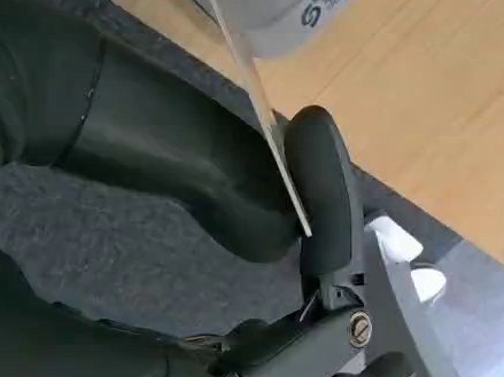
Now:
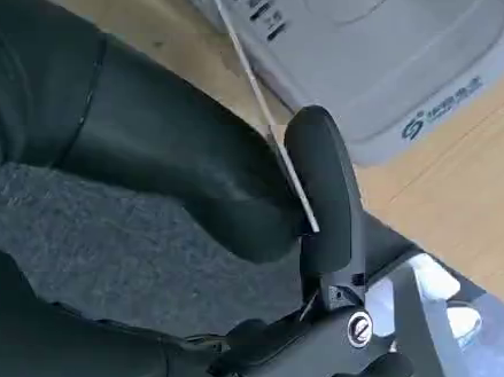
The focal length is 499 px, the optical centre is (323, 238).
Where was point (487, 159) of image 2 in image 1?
[397, 62]
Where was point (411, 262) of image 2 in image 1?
[373, 225]
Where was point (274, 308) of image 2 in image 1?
[241, 279]
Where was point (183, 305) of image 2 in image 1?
[147, 280]
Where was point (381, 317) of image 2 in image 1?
hidden
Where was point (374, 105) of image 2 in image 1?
out of view
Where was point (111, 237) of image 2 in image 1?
[67, 213]
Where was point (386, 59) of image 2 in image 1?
out of view
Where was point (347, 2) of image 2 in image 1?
out of view
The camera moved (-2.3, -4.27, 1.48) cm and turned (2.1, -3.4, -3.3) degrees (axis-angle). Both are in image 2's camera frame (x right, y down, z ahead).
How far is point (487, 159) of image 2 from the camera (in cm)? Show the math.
Match in image 1: (397, 62)
Lens distortion: small
Without the rotation = (397, 62) rotated by (-2.1, 3.4, 3.3) degrees = (436, 86)
Disparity in y = 86 - 159 = -73 px
Pixels from centre = 86 - 238 = -152 px
Depth = (focal length · move down - pixels from centre · move ahead) / disparity = (499 · (-4.27) - (-152) · 1.48) / (-73) = (-2130.73 - (-224.96)) / (-73) = -1905.77 / (-73) = 26.1 cm
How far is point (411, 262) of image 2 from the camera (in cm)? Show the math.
Match in image 1: (373, 225)
Lens distortion: small
Without the rotation = (373, 225) rotated by (-2.1, 3.4, 3.3) degrees = (403, 247)
Disparity in y = 247 - 262 = -15 px
Pixels from centre = 247 - 238 = 9 px
Depth = (focal length · move down - pixels from centre · move ahead) / disparity = (499 · (-4.27) - 9 · 1.48) / (-15) = (-2130.73 - 13.32) / (-15) = -2144.05 / (-15) = 142.9 cm
